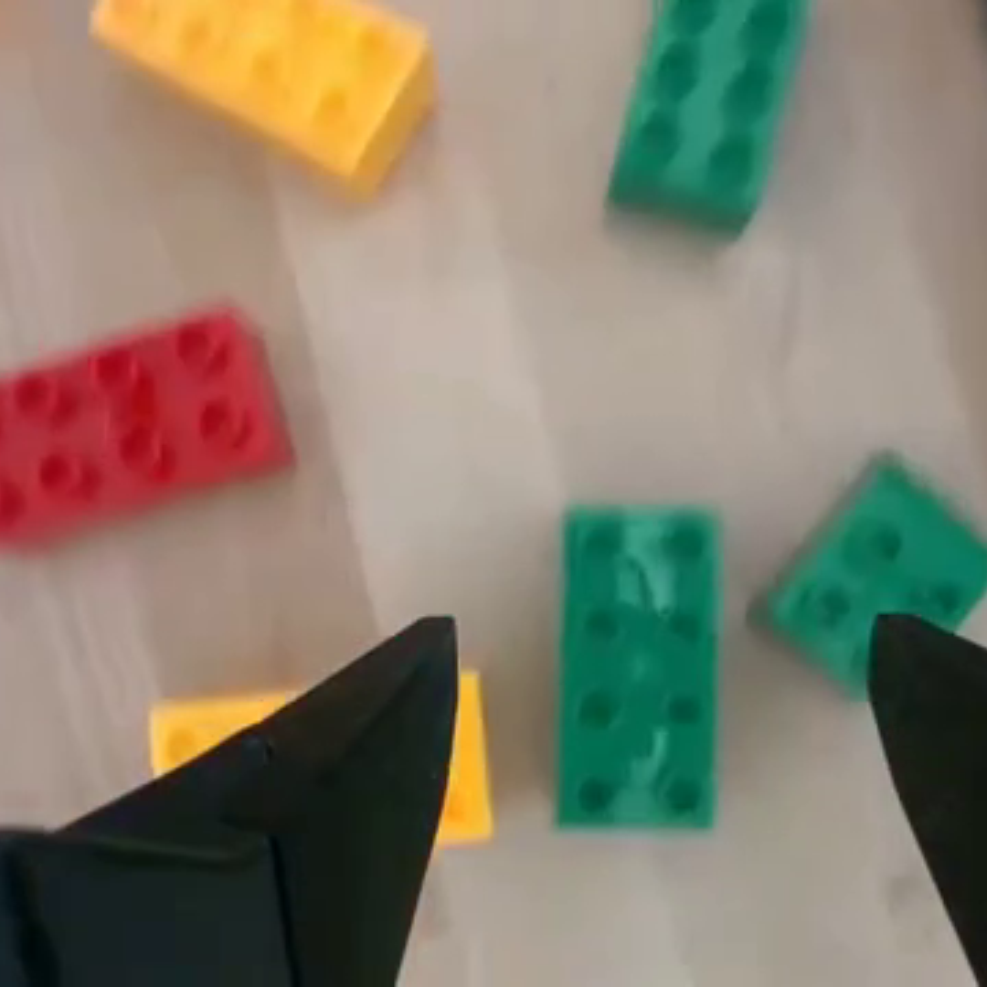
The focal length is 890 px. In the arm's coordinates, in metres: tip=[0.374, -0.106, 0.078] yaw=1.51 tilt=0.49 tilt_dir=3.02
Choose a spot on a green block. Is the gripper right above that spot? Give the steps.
Green block: pixel (895, 560)
Spot straight below the gripper: (621, 637)
Gap right in the image ≈ 0.055 m
Gap up in the image ≈ 0.015 m
Image right, in the arm's axes = (cos(yaw), sin(yaw)) = (cos(1.51), sin(1.51)) = (0.061, 0.998)
Image up, in the arm's axes = (-sin(yaw), cos(yaw)) = (-0.998, 0.061)
Move = gap right × image right + gap up × image up = 0.055 × (0.061, 0.998) + 0.015 × (-0.998, 0.061) = (-0.012, 0.056) m
Target = tip + move = (0.374, -0.106) + (-0.012, 0.056) = (0.362, -0.050) m
Distance to move = √((-0.012)² + 0.056²) = 0.057 m
Lined up (within 0.02 m)? 0.057 ≥ 0.02, so no
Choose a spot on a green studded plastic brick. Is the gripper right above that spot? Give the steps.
Green studded plastic brick: pixel (640, 549)
Spot straight below the gripper: (621, 637)
Gap right in the image ≈ 0.004 m
Gap up in the image ≈ 0.017 m
Image right, in the arm's axes = (cos(yaw), sin(yaw)) = (cos(1.51), sin(1.51)) = (0.061, 0.998)
Image up, in the arm's axes = (-sin(yaw), cos(yaw)) = (-0.998, 0.061)
Move = gap right × image right + gap up × image up = 0.004 × (0.061, 0.998) + 0.017 × (-0.998, 0.061) = (-0.017, 0.005) m
Target = tip + move = (0.374, -0.106) + (-0.017, 0.005) = (0.357, -0.101) m
Distance to move = √((-0.017)² + 0.005²) = 0.018 m
Lined up (within 0.02 m)? 0.018 < 0.02, so yes
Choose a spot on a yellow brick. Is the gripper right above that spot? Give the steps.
Yellow brick: pixel (311, 67)
Spot straight below the gripper: (621, 637)
Gap right in the image ≈ -0.062 m
Gap up in the image ≈ 0.114 m
Image right, in the arm's axes = (cos(yaw), sin(yaw)) = (cos(1.51), sin(1.51)) = (0.061, 0.998)
Image up, in the arm's axes = (-sin(yaw), cos(yaw)) = (-0.998, 0.061)
Move = gap right × image right + gap up × image up = -0.062 × (0.061, 0.998) + 0.114 × (-0.998, 0.061) = (-0.118, -0.055) m
Target = tip + move = (0.374, -0.106) + (-0.118, -0.055) = (0.256, -0.161) m
Distance to move = √((-0.118)² + (-0.055)²) = 0.130 m
Lined up (within 0.02 m)? 0.130 ≥ 0.02, so no
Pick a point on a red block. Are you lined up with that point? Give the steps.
Red block: pixel (141, 420)
Spot straight below the gripper: (621, 637)
Gap right in the image ≈ -0.093 m
Gap up in the image ≈ 0.041 m
Image right, in the arm's axes = (cos(yaw), sin(yaw)) = (cos(1.51), sin(1.51)) = (0.061, 0.998)
Image up, in the arm's axes = (-sin(yaw), cos(yaw)) = (-0.998, 0.061)
Move = gap right × image right + gap up × image up = -0.093 × (0.061, 0.998) + 0.041 × (-0.998, 0.061) = (-0.047, -0.090) m
Target = tip + move = (0.374, -0.106) + (-0.047, -0.090) = (0.327, -0.196) m
Distance to move = √((-0.047)² + (-0.090)²) = 0.102 m
Lined up (within 0.02 m)? 0.102 ≥ 0.02, so no
